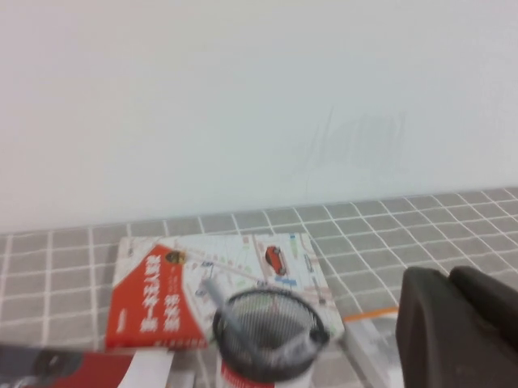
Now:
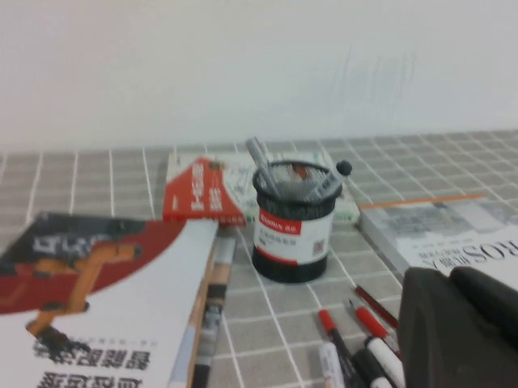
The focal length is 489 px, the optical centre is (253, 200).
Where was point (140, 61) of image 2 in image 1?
[84, 133]
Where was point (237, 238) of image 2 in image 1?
[197, 372]
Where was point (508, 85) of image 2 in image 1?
[504, 142]
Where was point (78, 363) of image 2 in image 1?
out of view
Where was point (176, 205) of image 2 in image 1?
[123, 325]
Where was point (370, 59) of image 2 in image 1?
[352, 121]
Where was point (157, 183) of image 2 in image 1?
[104, 282]
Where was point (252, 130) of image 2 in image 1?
[220, 200]
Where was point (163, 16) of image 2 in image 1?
[110, 84]
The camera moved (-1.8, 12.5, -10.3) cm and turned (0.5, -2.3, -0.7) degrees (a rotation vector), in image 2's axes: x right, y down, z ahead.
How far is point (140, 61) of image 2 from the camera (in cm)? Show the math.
Same point in image 1: (84, 133)
Lens distortion: small
Corrected for the turn = (84, 133) rotated by (-0.5, 2.3, 0.7) degrees = (107, 136)
Parallax in y = 136 - 61 = 75 px
Pixels from centre = 136 - 200 = -64 px
Depth = (focal length * move down - pixels from centre * move ahead) / parallax = (489 * 12.5 - (-64) * (-10.3)) / 75 = (6112.5 - 659.2) / 75 = 5453.3 / 75 = 72.7 cm
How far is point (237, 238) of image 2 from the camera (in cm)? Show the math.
Same point in image 1: (197, 372)
Lens distortion: small
Corrected for the turn = (197, 372) rotated by (-0.5, 2.3, 0.7) degrees = (215, 376)
Parallax in y = 376 - 238 = 138 px
Pixels from centre = 376 - 200 = 176 px
Depth = (focal length * move down - pixels from centre * move ahead) / parallax = (489 * 12.5 - 176 * (-10.3)) / 138 = (6112.5 - (-1812.8)) / 138 = 7925.3 / 138 = 57.4 cm
